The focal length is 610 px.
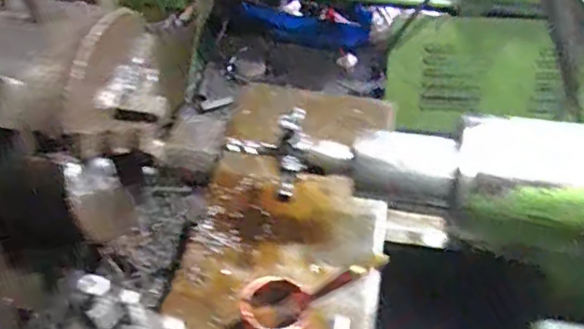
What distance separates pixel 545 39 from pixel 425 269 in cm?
96.8

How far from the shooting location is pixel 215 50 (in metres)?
1.912

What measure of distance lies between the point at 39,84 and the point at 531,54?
4.459ft

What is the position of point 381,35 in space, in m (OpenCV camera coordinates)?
(0.284, -0.409, 1.944)

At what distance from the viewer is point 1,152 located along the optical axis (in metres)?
0.512

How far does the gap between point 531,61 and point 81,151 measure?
1.344 metres

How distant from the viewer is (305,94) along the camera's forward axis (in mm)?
857

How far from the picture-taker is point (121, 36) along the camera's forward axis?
59.4cm

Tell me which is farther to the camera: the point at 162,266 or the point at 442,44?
the point at 442,44

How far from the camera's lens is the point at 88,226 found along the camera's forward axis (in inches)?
23.47

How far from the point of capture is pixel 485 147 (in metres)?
0.565

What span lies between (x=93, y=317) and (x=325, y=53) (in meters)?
1.620

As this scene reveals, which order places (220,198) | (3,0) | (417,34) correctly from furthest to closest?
(417,34), (220,198), (3,0)

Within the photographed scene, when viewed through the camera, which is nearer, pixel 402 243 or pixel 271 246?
pixel 271 246

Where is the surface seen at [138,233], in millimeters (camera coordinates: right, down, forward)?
(-229, 104, 934)

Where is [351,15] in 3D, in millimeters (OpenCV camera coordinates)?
(181, -449, 1866)

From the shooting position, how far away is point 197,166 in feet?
2.801

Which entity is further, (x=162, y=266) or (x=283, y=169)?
(x=162, y=266)

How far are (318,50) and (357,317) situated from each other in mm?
1465

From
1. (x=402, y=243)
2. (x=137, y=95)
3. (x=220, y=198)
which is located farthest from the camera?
(x=402, y=243)

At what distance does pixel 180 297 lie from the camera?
2.116 ft

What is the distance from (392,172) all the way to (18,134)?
1.040 feet

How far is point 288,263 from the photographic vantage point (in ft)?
2.198
